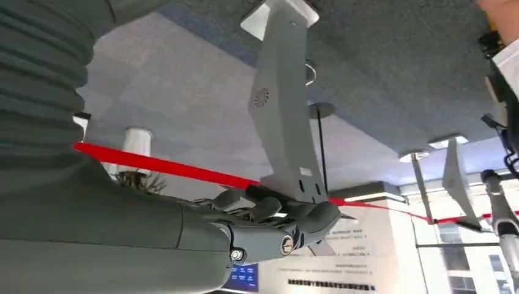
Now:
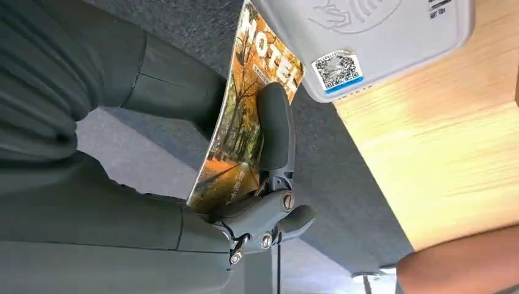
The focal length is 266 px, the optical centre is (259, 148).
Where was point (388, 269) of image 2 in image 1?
[437, 143]
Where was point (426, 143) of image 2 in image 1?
out of view
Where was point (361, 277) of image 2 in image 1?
[409, 157]
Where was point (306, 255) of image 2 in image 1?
[350, 138]
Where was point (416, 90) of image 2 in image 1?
out of view
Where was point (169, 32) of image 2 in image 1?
out of view
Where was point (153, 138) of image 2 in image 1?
[170, 15]
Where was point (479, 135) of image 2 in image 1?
out of view
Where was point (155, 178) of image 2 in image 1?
[186, 69]
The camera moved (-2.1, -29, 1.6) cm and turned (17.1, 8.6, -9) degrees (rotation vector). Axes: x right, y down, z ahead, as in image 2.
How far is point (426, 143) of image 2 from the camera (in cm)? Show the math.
In image 1: out of view, so can't triangulate
Estimated depth ≈ 23.8 cm
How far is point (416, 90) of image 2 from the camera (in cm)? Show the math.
In image 1: out of view, so can't triangulate
Estimated depth ≈ 19.4 cm
